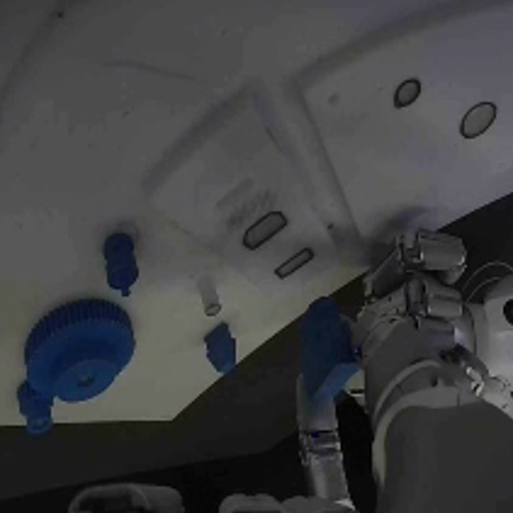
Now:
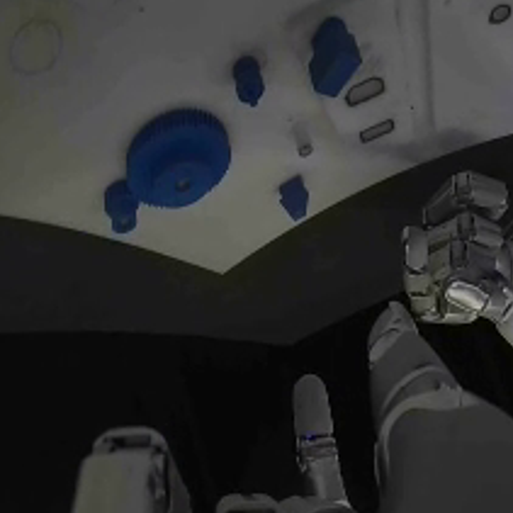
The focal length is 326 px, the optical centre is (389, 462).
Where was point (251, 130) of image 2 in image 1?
[149, 299]
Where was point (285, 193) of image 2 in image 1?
[210, 344]
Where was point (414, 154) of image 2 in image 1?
[346, 270]
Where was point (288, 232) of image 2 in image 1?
[229, 371]
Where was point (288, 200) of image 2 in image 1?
[213, 352]
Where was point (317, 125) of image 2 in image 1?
[221, 276]
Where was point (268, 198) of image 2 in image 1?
[195, 351]
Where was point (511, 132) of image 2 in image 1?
[454, 218]
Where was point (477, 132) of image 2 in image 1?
[414, 229]
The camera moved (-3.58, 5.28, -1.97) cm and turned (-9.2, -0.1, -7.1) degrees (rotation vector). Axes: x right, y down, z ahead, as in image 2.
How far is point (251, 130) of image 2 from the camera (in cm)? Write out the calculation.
Same point in image 1: (149, 299)
Lens distortion: too large to triangulate
Depth by eye: about 14.7 cm
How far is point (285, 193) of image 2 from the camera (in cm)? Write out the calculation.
Same point in image 1: (210, 344)
Lens distortion: too large to triangulate
Depth by eye: about 21.0 cm
